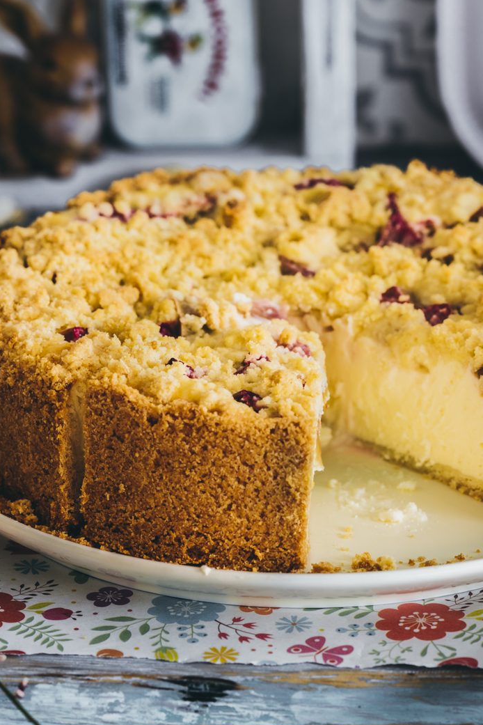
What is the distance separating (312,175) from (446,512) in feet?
2.50

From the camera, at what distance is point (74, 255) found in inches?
82.6

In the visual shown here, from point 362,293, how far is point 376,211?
0.27 meters

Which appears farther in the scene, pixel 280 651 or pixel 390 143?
pixel 390 143

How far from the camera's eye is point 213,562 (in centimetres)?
175

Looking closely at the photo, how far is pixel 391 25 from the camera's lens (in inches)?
138

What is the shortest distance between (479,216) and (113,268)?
0.62 m

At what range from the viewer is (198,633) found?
1715 millimetres

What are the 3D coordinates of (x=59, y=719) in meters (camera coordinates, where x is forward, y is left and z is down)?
(1.64, 0.21, 0.41)

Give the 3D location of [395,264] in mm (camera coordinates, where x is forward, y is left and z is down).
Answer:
(2122, -240, -151)

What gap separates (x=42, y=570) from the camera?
1847 millimetres

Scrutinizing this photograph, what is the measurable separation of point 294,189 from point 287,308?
1.33 ft

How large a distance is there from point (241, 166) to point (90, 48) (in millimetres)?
460

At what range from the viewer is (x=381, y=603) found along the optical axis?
174 centimetres

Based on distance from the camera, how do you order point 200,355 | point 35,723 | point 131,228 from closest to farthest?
1. point 35,723
2. point 200,355
3. point 131,228

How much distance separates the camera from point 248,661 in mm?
1660

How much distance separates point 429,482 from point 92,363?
0.54 meters

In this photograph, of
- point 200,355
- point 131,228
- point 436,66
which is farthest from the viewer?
point 436,66

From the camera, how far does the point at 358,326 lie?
80.4 inches

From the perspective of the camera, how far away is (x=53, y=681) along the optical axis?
1643 mm

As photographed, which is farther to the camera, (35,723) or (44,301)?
(44,301)

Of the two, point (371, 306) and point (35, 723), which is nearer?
point (35, 723)

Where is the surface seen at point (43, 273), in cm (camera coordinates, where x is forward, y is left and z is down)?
(208, 30, -13)
